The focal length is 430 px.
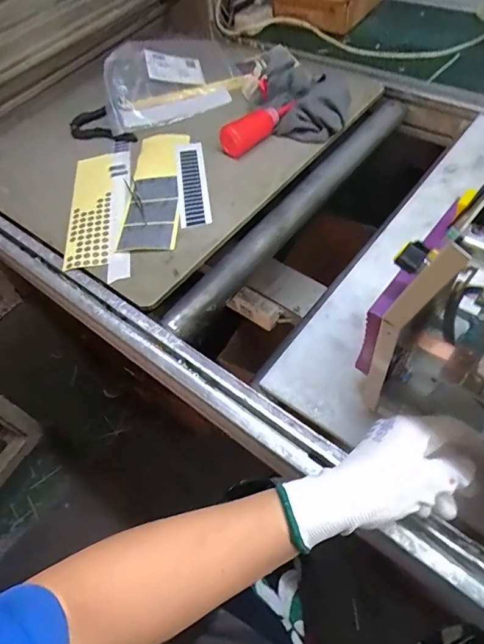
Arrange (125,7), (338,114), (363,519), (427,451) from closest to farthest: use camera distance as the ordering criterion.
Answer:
1. (363,519)
2. (427,451)
3. (338,114)
4. (125,7)

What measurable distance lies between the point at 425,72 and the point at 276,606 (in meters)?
0.942

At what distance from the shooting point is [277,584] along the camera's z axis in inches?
21.98

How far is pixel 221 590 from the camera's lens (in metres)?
0.297

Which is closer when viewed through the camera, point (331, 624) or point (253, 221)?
point (253, 221)

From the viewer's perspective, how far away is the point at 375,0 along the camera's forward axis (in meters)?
0.994

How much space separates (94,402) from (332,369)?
3.144ft

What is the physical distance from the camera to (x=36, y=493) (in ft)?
3.735

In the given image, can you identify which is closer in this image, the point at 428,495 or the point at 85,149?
the point at 428,495

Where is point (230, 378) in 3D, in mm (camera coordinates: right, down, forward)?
(-13, 63, 469)

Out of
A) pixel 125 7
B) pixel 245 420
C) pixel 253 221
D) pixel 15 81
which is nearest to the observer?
pixel 245 420

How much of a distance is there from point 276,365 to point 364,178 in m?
0.669

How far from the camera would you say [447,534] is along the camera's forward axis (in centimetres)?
36.5

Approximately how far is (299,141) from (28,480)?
1.083m

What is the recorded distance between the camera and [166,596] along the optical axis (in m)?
0.288

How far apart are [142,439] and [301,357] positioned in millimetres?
874

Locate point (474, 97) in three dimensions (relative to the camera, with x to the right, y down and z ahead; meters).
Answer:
(0.423, -0.409, 0.774)

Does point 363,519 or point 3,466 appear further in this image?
point 3,466

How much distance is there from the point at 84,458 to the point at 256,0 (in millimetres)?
1265

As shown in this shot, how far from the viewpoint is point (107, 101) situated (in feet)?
2.629

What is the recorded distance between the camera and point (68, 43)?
0.880 metres

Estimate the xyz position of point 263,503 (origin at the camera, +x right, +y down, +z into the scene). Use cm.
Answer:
(1.6, 13.2, 30.9)

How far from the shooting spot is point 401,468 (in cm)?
30.1
